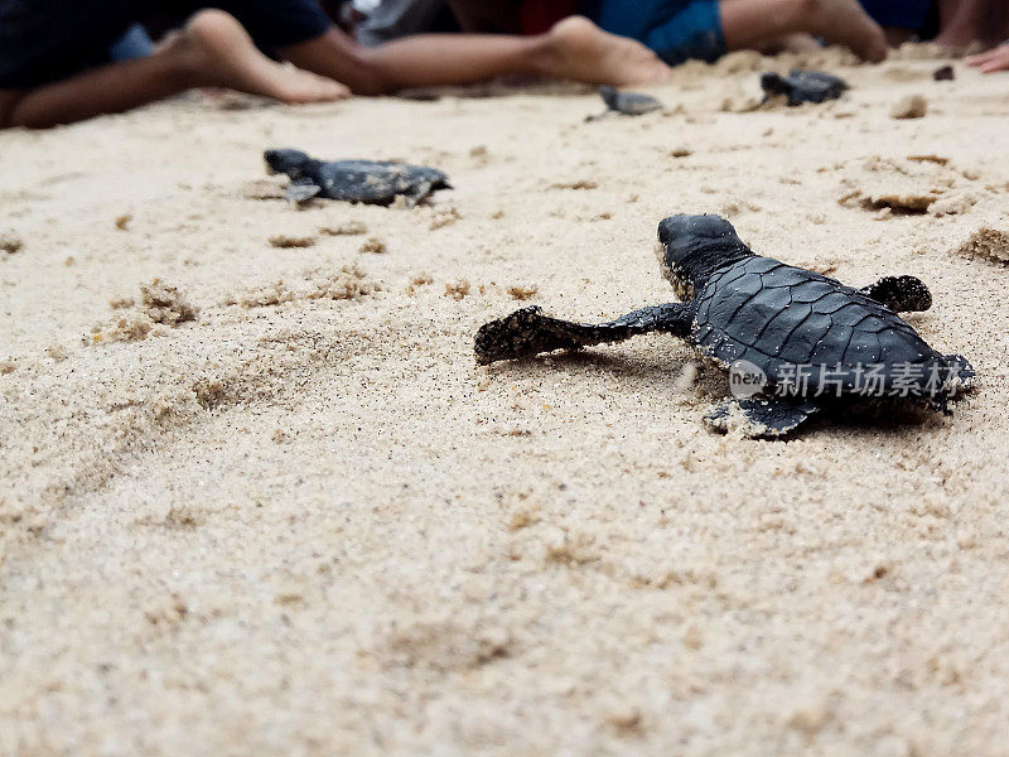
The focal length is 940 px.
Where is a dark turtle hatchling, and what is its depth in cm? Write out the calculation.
Pixel: (767, 333)
Opposite edges: (483, 326), (968, 363)
Size in the image = √((968 − 483)² + (363 − 326)²) = 486 px
Actual size ≈ 6.8 cm
Distance = focal length × actual size / size in the image = 940 × 6.8 / 486 = 13.2 cm
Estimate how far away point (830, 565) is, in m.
0.104
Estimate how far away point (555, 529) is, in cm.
10.9
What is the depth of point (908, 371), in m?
0.120
